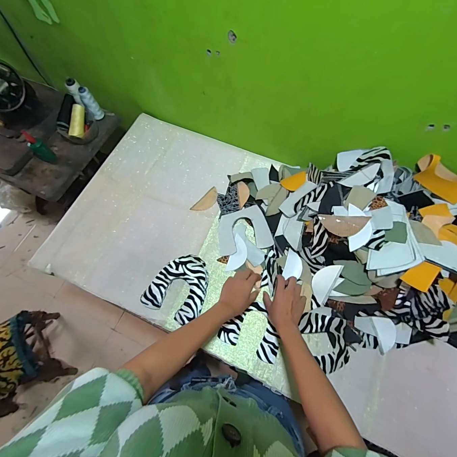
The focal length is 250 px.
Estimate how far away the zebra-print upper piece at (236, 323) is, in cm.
62.8
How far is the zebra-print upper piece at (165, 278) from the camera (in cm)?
66.9
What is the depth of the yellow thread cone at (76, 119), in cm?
83.9
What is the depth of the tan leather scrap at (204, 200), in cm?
77.2
